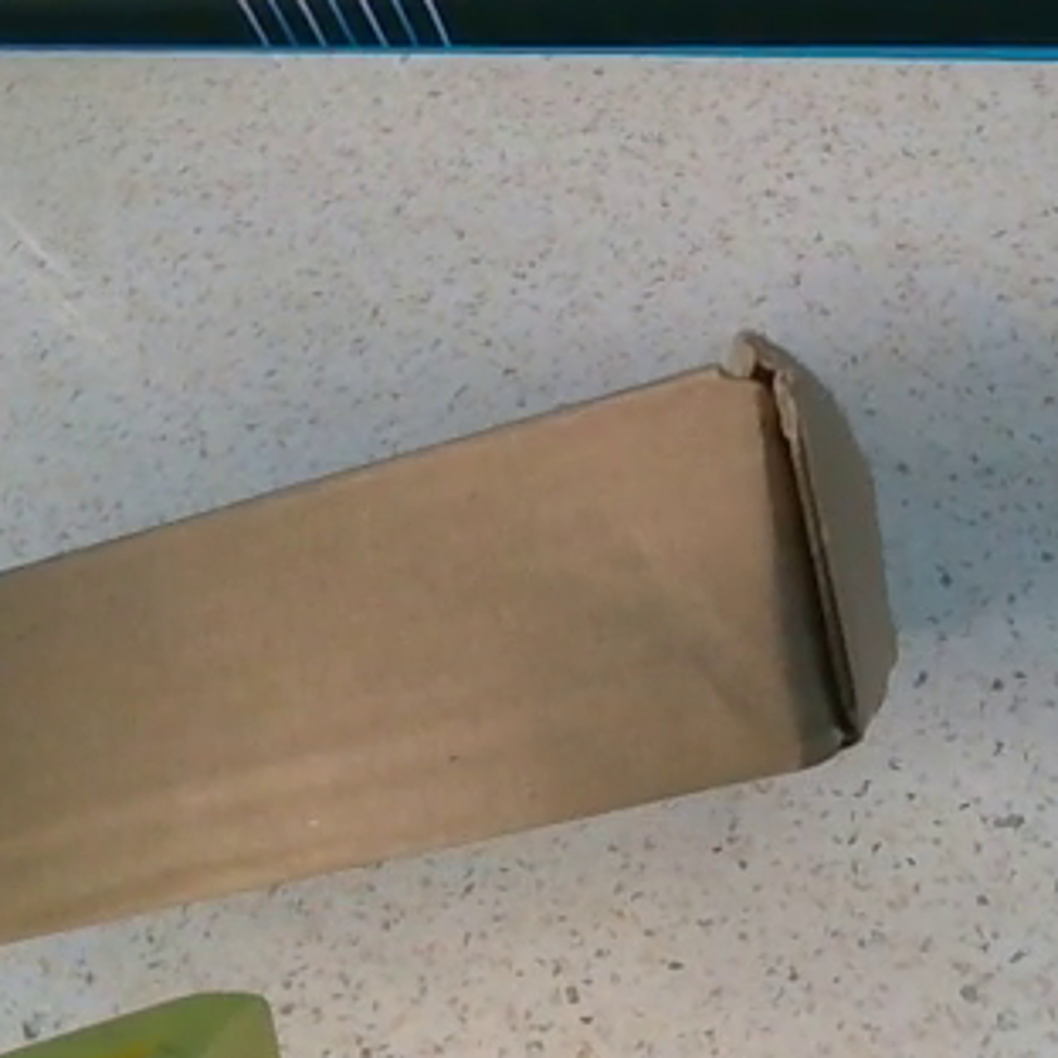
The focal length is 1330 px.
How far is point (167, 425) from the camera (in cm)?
50.8
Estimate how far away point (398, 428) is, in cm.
47.1
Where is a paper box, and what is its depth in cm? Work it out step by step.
Pixel: (327, 673)
Opposite edges: (177, 523), (257, 888)
Size in pixels = √((257 − 177)² + (888 − 523)²) = 374 px
Actual size ≈ 4.5 cm
Distance = focal length × actual size / size in pixels = 1330 × 4.5 / 374 = 16.0 cm
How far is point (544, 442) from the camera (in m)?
0.146
